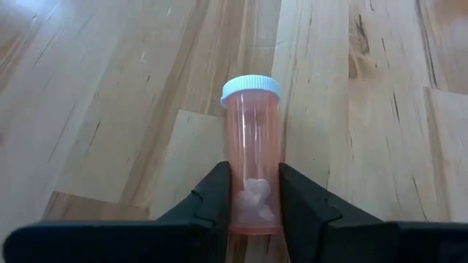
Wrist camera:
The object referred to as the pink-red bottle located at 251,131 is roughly 6.1 cm long.
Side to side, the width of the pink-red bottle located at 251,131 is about 2.1 cm.
